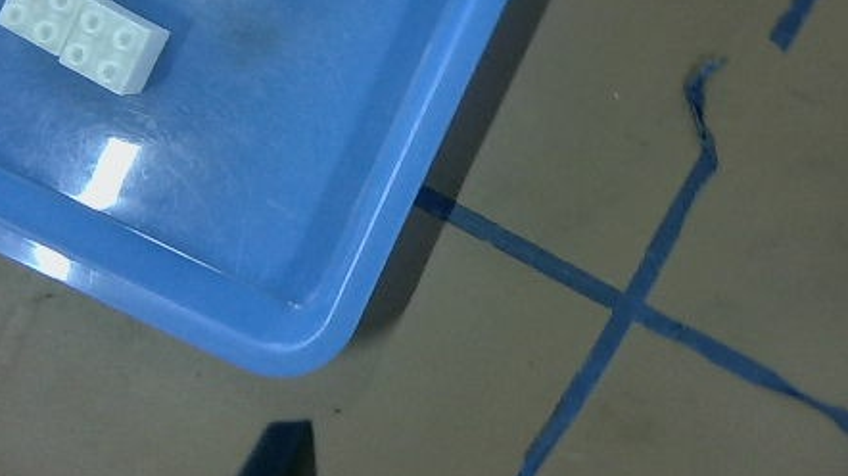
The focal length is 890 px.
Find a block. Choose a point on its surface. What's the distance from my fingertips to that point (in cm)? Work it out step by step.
Where the fingertips would meet: at (581, 436), depth ≈ 16.0 cm
Block: at (114, 47), depth ≈ 38.8 cm
Forward = object depth − fingertip depth = 38.8 − 16.0 = 22.8 cm
Right of the fingertips ≈ -18.7 cm
Down from the fingertips ≈ -8.7 cm
Total distance = √(forward² + right² + down²) = √(22.8² + (-18.7)² + (-8.7)²) = 30.7 cm
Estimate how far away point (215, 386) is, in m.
0.419
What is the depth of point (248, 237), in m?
0.411
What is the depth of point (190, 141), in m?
0.410
